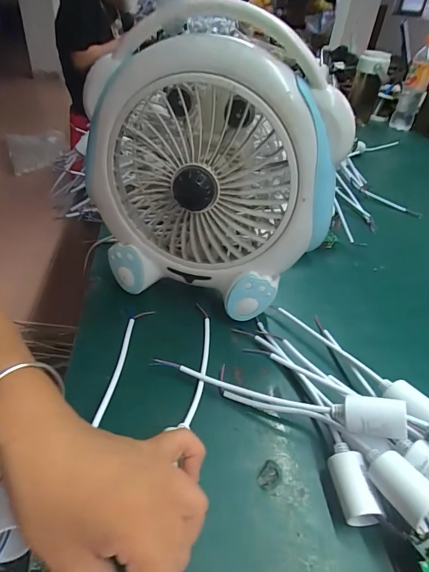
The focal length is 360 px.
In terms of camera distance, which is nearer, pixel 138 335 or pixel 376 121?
pixel 138 335

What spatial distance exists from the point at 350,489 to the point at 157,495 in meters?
0.143

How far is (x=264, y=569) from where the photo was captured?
0.240m

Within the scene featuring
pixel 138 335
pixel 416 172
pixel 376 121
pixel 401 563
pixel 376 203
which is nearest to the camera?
pixel 401 563

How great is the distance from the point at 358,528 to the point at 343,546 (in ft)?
0.060

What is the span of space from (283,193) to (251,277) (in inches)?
3.71

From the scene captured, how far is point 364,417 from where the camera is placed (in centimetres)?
27.4

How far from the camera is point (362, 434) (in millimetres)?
282

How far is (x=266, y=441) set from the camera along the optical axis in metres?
0.305

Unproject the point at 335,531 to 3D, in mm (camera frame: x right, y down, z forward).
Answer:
(86, 175, 261)

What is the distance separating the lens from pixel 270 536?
0.835ft

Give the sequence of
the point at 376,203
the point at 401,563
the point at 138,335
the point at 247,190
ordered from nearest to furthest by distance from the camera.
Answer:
1. the point at 401,563
2. the point at 247,190
3. the point at 138,335
4. the point at 376,203

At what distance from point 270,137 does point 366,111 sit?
103.4cm

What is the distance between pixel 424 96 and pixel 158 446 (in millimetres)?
1144

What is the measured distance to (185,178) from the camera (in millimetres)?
314

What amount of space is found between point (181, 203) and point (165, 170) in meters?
0.047

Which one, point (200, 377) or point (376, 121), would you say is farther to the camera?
point (376, 121)

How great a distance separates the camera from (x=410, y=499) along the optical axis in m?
0.233

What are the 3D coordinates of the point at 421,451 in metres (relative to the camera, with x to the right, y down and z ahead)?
(0.148, 0.118, 0.262)

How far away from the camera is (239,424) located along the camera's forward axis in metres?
0.316

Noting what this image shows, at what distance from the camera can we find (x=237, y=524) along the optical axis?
257mm

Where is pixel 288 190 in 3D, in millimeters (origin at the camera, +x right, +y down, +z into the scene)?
(66, -85, 321)

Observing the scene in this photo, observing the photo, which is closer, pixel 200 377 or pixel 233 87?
pixel 233 87
